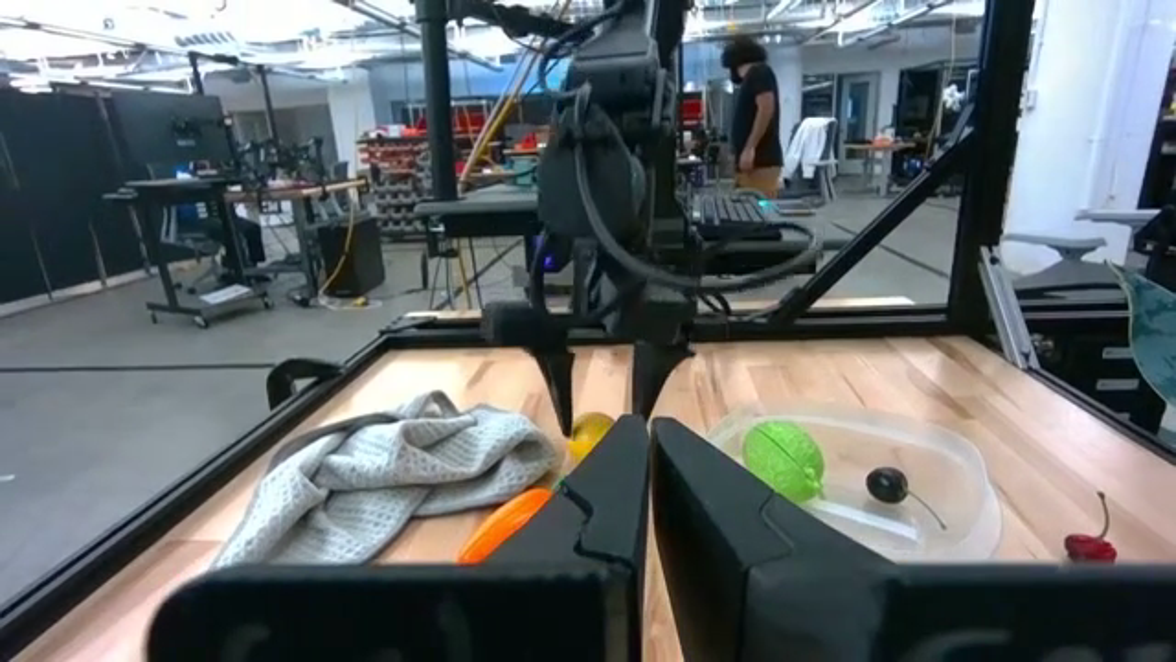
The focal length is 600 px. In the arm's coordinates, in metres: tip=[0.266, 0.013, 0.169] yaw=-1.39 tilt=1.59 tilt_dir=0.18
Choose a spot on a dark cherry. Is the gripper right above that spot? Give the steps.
Dark cherry: pixel (888, 486)
Spot straight below the gripper: below the picture
Gap right in the picture ≈ 0.174 m
Gap up in the picture ≈ 0.243 m
Picture right, in the arm's axes = (cos(yaw), sin(yaw)) = (cos(-1.39), sin(-1.39)) = (0.180, -0.984)
Picture up, in the arm's axes = (-sin(yaw), cos(yaw)) = (0.984, 0.180)
Move = gap right × picture right + gap up × picture up = 0.174 × (0.180, -0.984) + 0.243 × (0.984, 0.180) = (0.270, -0.127) m
New position = tip + move = (0.266, 0.013) + (0.270, -0.127) = (0.536, -0.114) m
Distance to move = √(0.270² + (-0.127)²) = 0.298 m
Lined up (within 0.02 m)? 0.298 ≥ 0.02, so no
